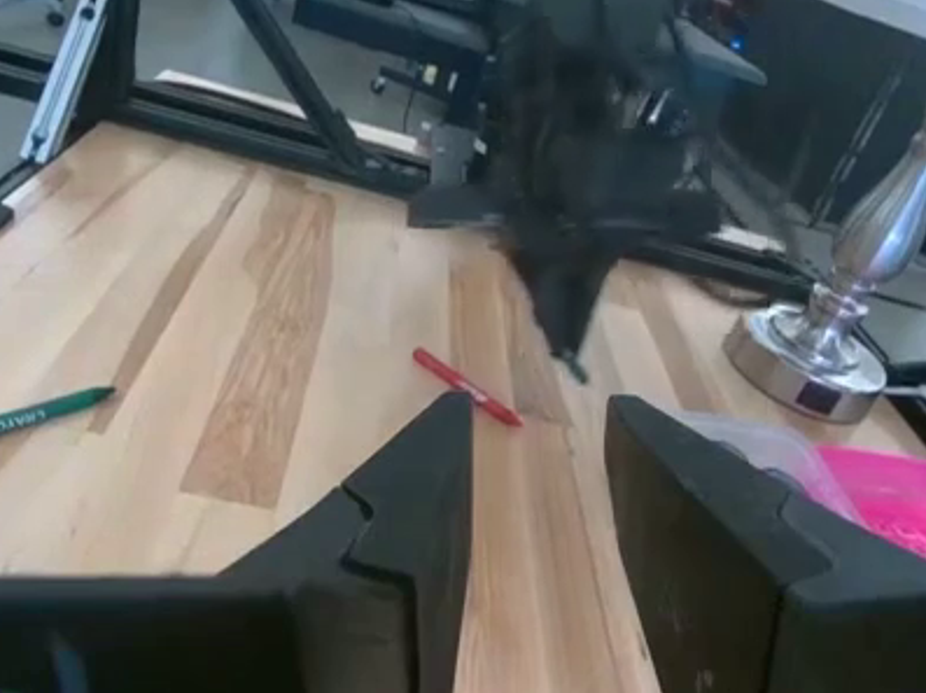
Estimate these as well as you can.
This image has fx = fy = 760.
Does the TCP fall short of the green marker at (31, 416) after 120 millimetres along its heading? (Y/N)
Y
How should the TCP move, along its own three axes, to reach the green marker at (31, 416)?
It's 8.7 inches to the left, 5.0 inches down and 8.7 inches forward in the gripper's frame.
